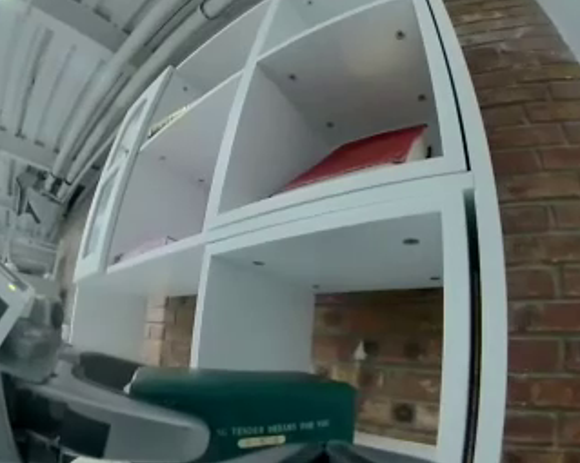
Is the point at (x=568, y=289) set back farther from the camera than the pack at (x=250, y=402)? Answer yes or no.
Yes.
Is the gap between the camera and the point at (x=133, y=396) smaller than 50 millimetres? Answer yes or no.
No.
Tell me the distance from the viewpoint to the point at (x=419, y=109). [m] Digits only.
0.480
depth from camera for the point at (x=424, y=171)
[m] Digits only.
0.200
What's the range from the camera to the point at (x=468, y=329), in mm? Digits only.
135
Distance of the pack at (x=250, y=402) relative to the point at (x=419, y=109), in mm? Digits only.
539
